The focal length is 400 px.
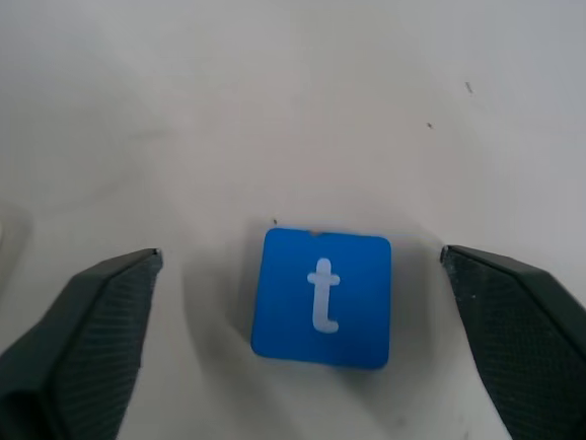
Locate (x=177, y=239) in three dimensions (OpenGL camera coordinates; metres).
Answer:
(-0.037, -0.006, -0.127)

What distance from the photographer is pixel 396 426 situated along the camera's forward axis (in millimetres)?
105

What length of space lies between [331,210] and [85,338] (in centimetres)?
8.5

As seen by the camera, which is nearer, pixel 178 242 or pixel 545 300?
pixel 545 300

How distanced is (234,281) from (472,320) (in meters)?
0.067

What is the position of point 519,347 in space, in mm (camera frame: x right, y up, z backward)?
(40, -23, -71)

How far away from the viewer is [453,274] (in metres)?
0.097

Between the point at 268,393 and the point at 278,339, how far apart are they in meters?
0.020

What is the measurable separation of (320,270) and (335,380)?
0.105 ft

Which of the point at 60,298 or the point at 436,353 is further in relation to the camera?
the point at 436,353

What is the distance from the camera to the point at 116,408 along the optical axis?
70mm

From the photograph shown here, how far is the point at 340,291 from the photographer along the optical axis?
10.5cm

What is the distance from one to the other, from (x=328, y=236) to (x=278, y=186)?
0.105ft

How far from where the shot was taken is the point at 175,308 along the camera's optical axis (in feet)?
0.389

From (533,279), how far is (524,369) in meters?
0.016

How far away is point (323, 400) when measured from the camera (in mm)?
109

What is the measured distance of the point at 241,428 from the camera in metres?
0.106

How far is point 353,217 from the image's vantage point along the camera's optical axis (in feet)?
0.420

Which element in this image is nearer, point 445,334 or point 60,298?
point 60,298

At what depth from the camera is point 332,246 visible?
10.9 cm

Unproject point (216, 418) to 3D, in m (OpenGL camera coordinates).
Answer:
(-0.021, -0.054, -0.106)
